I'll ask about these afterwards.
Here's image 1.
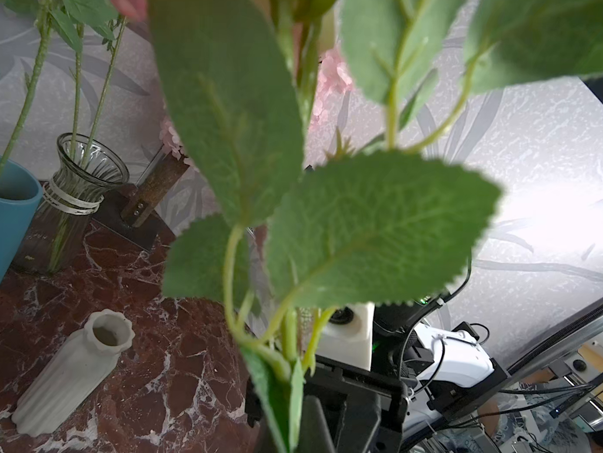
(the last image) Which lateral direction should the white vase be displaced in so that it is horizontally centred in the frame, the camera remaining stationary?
right

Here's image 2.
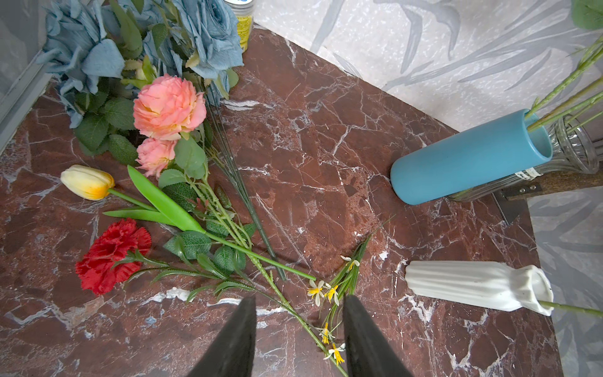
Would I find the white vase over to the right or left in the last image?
right

